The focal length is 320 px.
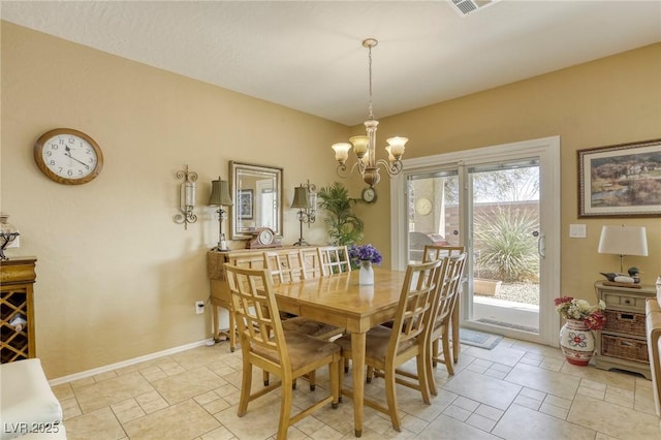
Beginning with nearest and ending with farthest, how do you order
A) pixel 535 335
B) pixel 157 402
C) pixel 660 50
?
1. pixel 157 402
2. pixel 660 50
3. pixel 535 335

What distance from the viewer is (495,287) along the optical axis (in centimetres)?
377

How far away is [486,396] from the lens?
7.77 feet

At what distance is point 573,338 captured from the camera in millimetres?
2842

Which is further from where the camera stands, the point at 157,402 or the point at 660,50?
the point at 660,50

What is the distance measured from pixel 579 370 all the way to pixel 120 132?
4.55m

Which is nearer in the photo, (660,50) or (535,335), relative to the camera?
(660,50)

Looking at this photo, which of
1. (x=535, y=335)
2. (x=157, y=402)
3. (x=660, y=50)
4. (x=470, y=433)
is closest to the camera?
(x=470, y=433)

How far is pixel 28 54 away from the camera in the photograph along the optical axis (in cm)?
248

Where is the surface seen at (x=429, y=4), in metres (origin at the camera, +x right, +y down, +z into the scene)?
(0.69, -1.50, 2.25)

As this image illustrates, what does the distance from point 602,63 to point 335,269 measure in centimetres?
327

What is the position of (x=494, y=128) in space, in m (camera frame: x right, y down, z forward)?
(1.86, -1.04, 3.67)

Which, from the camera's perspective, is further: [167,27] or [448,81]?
[448,81]

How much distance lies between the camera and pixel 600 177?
9.89 ft

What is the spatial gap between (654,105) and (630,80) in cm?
31

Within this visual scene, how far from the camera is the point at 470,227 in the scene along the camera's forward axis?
3902 millimetres

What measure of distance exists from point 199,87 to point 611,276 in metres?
4.31

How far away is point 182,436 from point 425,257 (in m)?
2.50

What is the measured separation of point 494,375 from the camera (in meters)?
2.69

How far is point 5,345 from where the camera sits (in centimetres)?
218

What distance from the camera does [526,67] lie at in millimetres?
3188

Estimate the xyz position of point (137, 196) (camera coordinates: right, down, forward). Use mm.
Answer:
(-1808, -218, 3033)

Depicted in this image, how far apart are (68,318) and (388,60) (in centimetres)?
357
